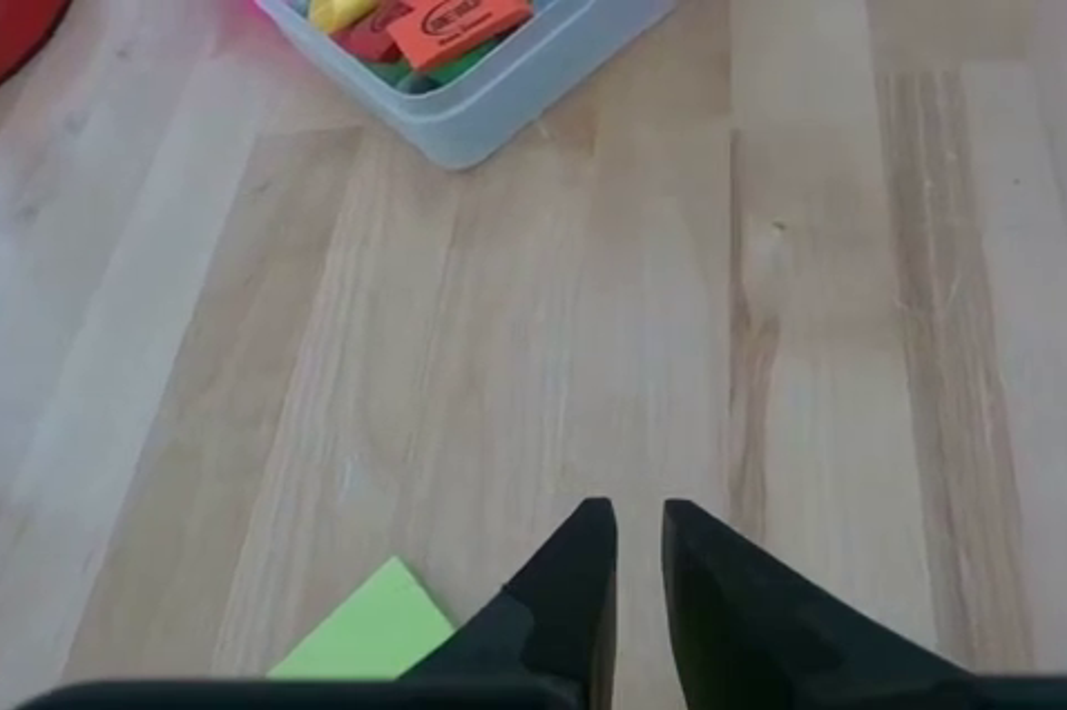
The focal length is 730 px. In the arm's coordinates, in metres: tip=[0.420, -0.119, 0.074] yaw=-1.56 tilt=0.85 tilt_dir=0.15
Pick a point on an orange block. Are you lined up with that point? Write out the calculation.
Orange block: at (431, 34)
Spot straight below the gripper: (667, 634)
Offset right in the image ≈ -0.070 m
Offset up in the image ≈ 0.204 m
Image right, in the arm's axes = (cos(yaw), sin(yaw)) = (cos(-1.56), sin(-1.56)) = (0.011, -1.000)
Image up, in the arm's axes = (-sin(yaw), cos(yaw)) = (1.000, 0.011)
Move = offset right × image right + offset up × image up = -0.070 × (0.011, -1.000) + 0.204 × (1.000, 0.011) = (0.203, 0.072) m
Goal = tip + move = (0.420, -0.119) + (0.203, 0.072) = (0.623, -0.047) m
Distance to move = √(0.203² + 0.072²) = 0.215 m
Lined up (within 0.02 m)? 0.215 ≥ 0.02, so no
